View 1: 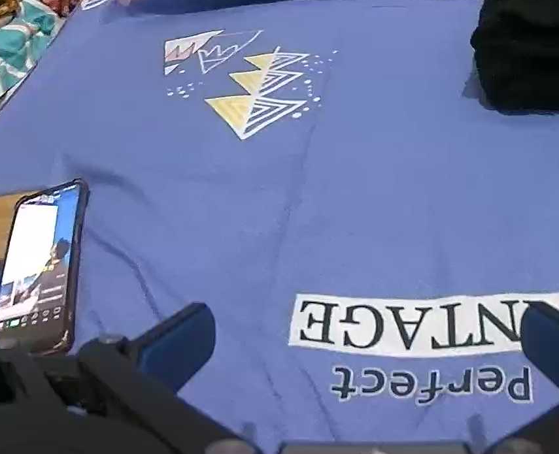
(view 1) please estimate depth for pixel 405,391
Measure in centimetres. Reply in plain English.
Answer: Pixel 405,391 sits about 21.9 cm away.
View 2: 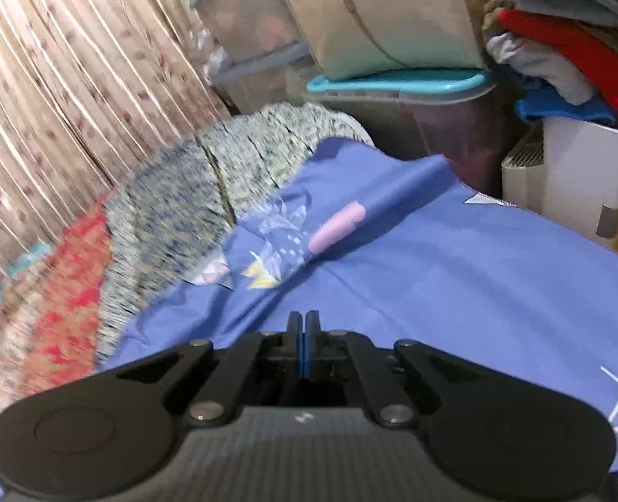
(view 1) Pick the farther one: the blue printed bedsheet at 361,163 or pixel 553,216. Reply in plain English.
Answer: That would be the blue printed bedsheet at 361,163.
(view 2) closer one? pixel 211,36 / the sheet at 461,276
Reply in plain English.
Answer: The sheet at 461,276, it seems.
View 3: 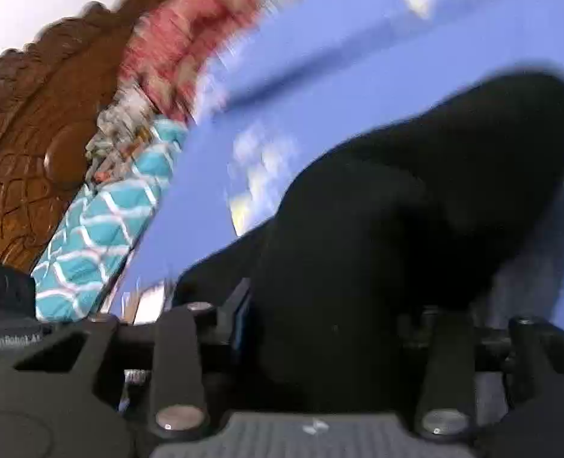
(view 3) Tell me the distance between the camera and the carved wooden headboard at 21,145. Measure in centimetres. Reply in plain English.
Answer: That's 116.7 cm.
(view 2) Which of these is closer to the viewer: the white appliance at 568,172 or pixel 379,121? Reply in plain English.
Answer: That would be the white appliance at 568,172.
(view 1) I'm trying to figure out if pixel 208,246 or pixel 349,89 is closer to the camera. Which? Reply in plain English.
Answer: That's pixel 208,246.
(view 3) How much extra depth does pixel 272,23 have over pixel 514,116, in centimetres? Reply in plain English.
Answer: About 61.3 cm further away.
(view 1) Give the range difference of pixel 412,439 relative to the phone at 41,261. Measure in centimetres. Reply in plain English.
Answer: Around -13.4 cm, I think.
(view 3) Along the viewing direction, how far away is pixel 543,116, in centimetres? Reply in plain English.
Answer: Looks like 13.5 cm.
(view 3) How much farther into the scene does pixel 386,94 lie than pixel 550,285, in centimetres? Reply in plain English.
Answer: 23.8 cm behind.
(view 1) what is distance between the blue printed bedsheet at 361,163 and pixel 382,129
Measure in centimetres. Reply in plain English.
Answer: I get 3.9 cm.
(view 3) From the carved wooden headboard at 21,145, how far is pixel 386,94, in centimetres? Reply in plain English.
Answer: Around 116.8 cm, point to point.
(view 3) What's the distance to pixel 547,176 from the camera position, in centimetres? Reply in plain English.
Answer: That's 13.4 cm.
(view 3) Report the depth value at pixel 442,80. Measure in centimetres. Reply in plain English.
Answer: Around 34.5 cm.
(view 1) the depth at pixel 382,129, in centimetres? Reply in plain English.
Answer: It's 34.9 cm away.
